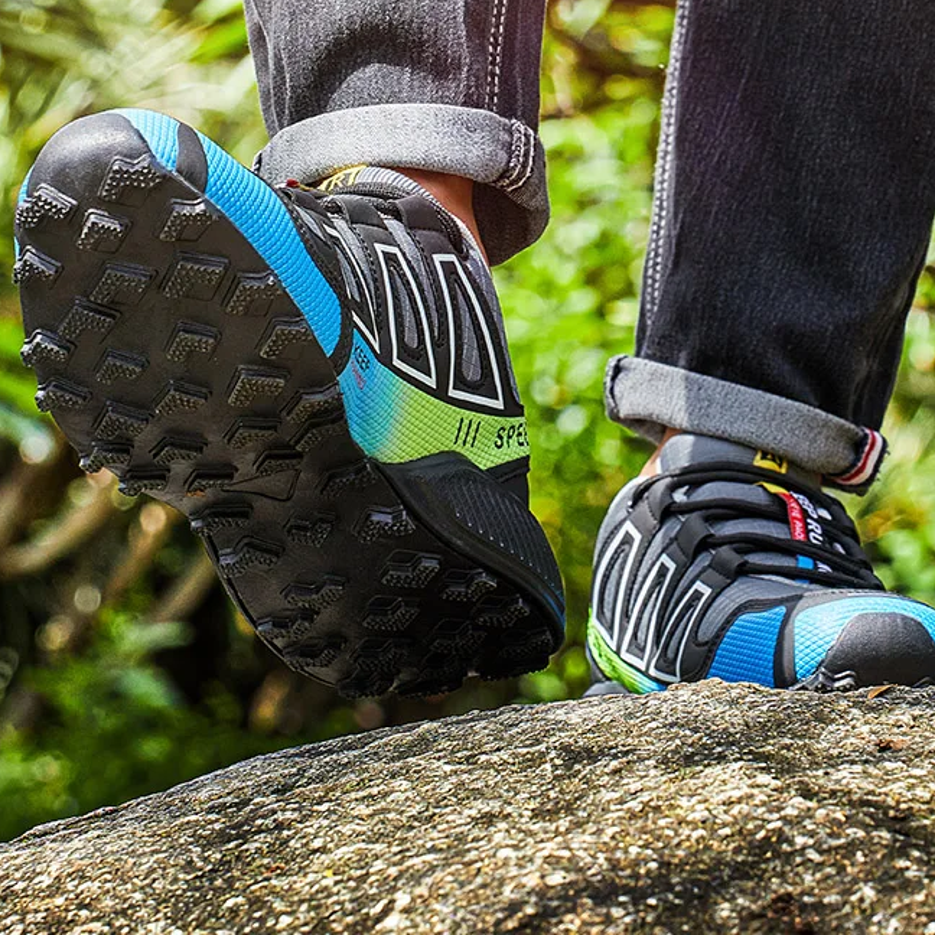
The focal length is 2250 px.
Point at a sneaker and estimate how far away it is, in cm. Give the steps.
Location: (296, 396)
Edge pixels: (58, 136), (534, 668)
Span in pixels = √((534 − 58)² + (668 − 136)²) = 714 px
Physical span ≈ 27.0 cm
Distance = focal length × physical span ÷ span in pixels = 2250 × 27.0 ÷ 714 = 85.1 cm
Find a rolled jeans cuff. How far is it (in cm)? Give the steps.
Location: (429, 150)
Edge pixels: (282, 130), (544, 185)
Span in pixels = √((544 − 282)² + (185 − 130)²) = 268 px
Physical span ≈ 11.0 cm
Distance = focal length × physical span ÷ span in pixels = 2250 × 11.0 ÷ 268 = 92.4 cm
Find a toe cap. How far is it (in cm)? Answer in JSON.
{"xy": [878, 644], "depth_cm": 87.3}
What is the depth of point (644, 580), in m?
0.987
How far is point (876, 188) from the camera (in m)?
1.008
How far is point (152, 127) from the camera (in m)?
0.800
